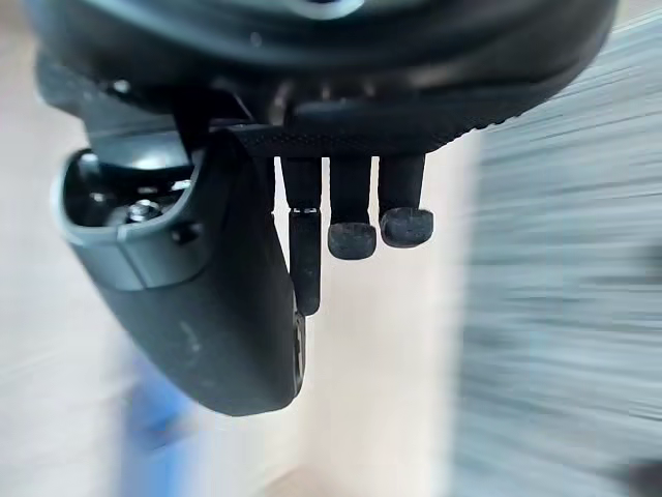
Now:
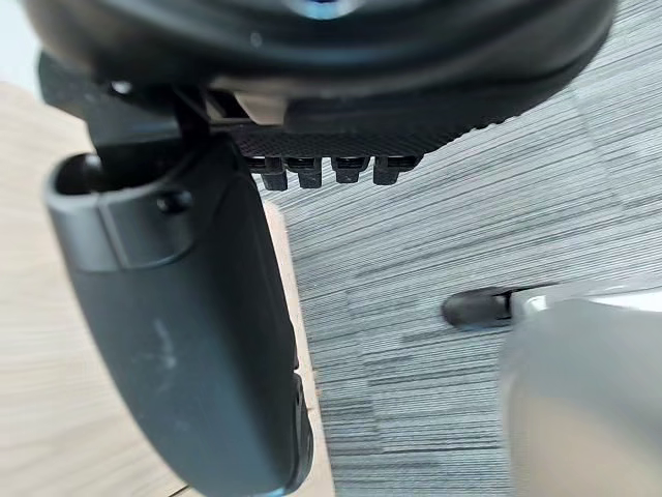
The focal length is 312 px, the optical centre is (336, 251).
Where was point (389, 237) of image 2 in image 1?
[596, 151]
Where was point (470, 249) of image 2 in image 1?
out of view
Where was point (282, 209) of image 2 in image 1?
hidden
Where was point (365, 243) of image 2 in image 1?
[556, 157]
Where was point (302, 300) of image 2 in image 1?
[453, 218]
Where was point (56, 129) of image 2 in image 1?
out of view
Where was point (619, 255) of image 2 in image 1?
out of view
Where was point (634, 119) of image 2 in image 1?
out of view
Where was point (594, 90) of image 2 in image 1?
out of view
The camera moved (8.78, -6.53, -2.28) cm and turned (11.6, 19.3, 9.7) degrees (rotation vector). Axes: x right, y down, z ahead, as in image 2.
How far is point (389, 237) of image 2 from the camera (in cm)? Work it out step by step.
In image 1: (596, 151)
Lens distortion: small
Corrected for the turn = (596, 151) rotated by (-11.6, -19.3, -9.7) degrees = (435, 203)
Parallax in x = 435 − 389 = 46 px
Pixels from centre = 435 − 336 = 99 px
Depth = (focal length × move right − pixels from centre × move ahead) / parallax = (312 × 8.78 − 99 × (-2.28)) / 46 = (2739.36 − (-225.72)) / 46 = 2965.08 / 46 = 64.5 cm
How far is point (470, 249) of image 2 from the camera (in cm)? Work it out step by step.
In image 1: out of view, so can't triangulate
Depth ≈ 56.7 cm
